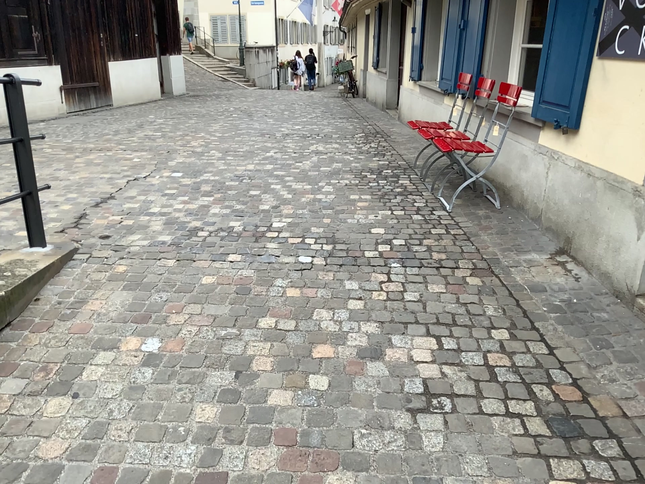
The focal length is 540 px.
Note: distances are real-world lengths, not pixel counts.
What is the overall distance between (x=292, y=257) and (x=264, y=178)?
1861 millimetres

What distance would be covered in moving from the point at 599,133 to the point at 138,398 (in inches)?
104

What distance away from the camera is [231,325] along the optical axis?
2.54m

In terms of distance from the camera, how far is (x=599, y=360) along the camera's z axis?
2301 millimetres

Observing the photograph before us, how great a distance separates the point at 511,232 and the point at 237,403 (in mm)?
2390

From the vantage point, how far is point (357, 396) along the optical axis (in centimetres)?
209

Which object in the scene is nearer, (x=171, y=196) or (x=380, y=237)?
(x=380, y=237)

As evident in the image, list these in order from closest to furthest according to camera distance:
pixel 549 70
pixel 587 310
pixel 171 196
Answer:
pixel 587 310 → pixel 549 70 → pixel 171 196

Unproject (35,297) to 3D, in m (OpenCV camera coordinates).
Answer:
(-1.45, 0.28, 2.76)

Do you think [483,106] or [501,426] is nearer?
[501,426]

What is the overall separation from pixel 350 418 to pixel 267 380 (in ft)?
1.28

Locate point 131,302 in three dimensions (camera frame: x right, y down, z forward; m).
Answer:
(-0.95, 0.31, 2.73)

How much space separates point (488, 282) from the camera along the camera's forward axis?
2975mm

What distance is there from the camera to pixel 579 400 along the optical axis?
2.07 meters

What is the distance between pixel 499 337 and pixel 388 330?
508mm

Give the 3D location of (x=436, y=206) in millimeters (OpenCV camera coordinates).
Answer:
(929, -278, 4184)

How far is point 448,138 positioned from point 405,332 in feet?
6.91

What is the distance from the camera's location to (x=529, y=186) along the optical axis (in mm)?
3719

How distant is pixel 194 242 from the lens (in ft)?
11.5

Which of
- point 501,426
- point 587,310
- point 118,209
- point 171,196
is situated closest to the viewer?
point 501,426

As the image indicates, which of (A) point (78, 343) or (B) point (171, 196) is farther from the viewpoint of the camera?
(B) point (171, 196)

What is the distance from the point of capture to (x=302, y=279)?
9.81 ft

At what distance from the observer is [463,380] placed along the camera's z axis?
2.18 metres
